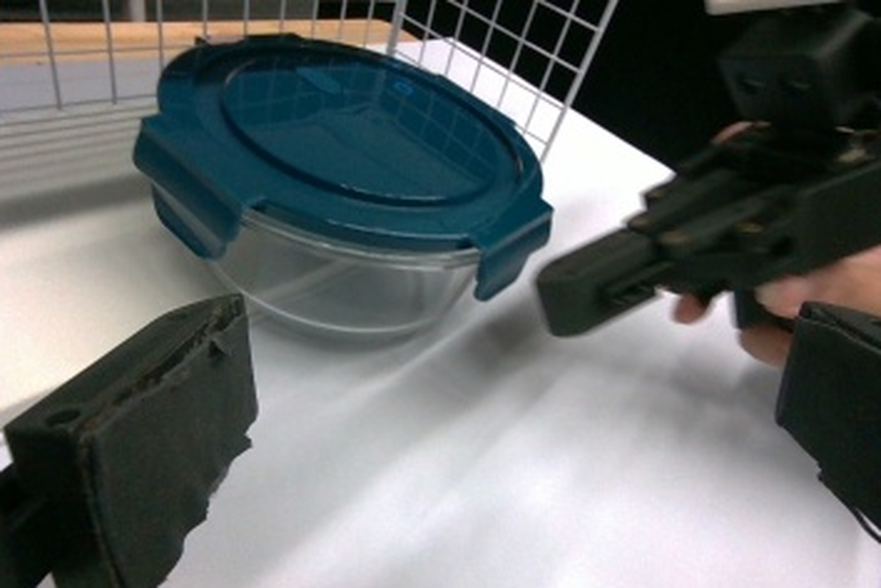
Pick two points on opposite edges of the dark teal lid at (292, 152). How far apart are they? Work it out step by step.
True size ~ 14.4 cm
Endpoints: (143, 131), (542, 189)
Size in the image = sqrt((542 - 143)**2 + (189 - 131)**2) = 403 px
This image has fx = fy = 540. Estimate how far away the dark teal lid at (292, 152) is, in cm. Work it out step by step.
Distance = focal length * true size / size in the image = 540 * 14.4 / 403 = 19.3 cm
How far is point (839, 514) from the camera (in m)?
0.253
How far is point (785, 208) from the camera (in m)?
0.168
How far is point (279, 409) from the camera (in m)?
0.203
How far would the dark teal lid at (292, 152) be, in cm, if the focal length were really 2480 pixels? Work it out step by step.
Distance = focal length * true size / size in the image = 2480 * 14.4 / 403 = 88.6 cm
